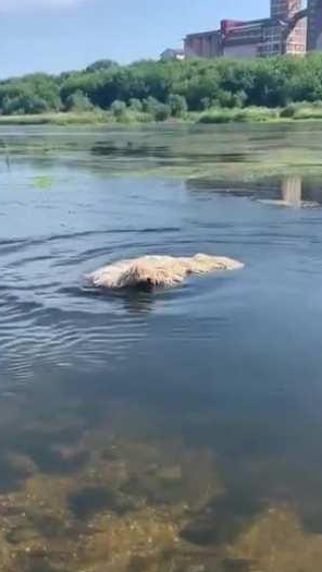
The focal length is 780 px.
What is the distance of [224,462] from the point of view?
7075mm

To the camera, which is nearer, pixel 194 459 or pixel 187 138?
pixel 194 459

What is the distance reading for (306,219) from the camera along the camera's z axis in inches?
807

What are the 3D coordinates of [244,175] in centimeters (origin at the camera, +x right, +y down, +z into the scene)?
(339, -447, 3163)

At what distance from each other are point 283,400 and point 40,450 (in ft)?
8.89

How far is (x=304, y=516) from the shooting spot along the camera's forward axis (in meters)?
6.23

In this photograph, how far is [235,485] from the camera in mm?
6688

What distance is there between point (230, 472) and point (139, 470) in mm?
810

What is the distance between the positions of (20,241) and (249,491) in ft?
42.2

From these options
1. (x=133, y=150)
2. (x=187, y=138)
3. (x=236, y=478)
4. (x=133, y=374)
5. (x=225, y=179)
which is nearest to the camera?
(x=236, y=478)

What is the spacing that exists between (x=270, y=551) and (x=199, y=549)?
1.73ft

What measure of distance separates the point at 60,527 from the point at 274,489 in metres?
1.85

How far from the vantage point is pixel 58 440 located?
756 centimetres

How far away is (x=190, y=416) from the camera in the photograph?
806 cm

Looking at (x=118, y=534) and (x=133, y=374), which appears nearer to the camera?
(x=118, y=534)

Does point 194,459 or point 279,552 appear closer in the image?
point 279,552

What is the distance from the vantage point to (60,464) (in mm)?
7072

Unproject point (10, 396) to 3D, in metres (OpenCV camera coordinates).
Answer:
(-1.70, 1.24, 8.72)

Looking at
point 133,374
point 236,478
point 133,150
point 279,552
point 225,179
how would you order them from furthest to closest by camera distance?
point 133,150
point 225,179
point 133,374
point 236,478
point 279,552

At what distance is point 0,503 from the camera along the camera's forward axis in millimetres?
6443

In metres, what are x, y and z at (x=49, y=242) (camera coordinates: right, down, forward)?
(-2.64, -1.03, 18.32)

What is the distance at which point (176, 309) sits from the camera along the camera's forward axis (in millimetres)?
12109

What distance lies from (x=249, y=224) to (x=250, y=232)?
1118 mm
